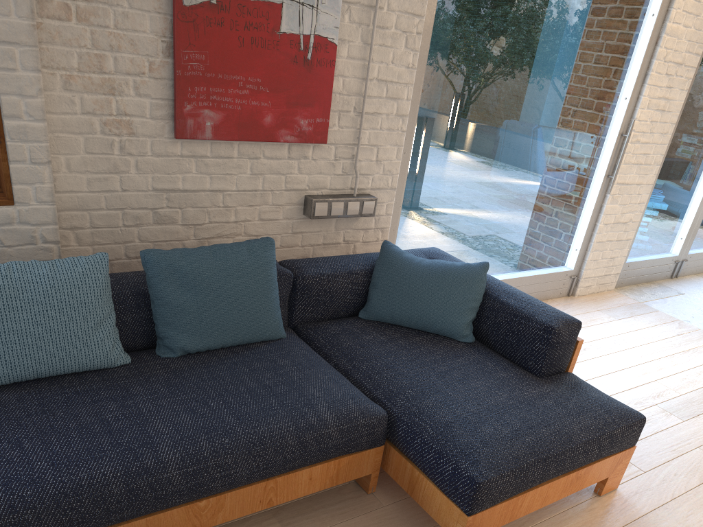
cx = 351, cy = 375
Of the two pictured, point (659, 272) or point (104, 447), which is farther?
point (659, 272)

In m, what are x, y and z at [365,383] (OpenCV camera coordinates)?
(0.06, 0.03, 2.41)

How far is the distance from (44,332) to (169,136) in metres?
1.04

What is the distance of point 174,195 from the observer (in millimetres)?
2636

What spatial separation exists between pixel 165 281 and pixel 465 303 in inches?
52.4

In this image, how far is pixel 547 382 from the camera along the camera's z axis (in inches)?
101

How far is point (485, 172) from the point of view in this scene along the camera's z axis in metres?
3.75

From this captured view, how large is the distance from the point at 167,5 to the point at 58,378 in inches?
57.8

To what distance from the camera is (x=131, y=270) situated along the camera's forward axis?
8.82ft

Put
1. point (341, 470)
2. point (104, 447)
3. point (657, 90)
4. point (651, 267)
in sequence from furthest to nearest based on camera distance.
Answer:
point (651, 267) > point (657, 90) > point (341, 470) > point (104, 447)

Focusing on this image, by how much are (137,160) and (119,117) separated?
0.57 ft

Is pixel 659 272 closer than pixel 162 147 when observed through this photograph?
No

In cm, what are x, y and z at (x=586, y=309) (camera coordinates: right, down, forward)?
(181, -51, 461)

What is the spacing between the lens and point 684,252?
555 centimetres

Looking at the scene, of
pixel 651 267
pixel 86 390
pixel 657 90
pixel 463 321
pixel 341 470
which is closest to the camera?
pixel 86 390

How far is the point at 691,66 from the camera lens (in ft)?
13.9

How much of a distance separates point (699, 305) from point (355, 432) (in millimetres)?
4200

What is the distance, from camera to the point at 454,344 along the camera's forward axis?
2.74m

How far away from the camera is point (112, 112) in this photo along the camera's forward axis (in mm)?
2345

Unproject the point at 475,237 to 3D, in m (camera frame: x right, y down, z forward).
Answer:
(0.82, -0.92, 3.98)

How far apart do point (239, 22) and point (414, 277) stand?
128cm

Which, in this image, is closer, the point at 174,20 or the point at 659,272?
the point at 174,20

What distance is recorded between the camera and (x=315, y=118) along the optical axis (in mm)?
2796
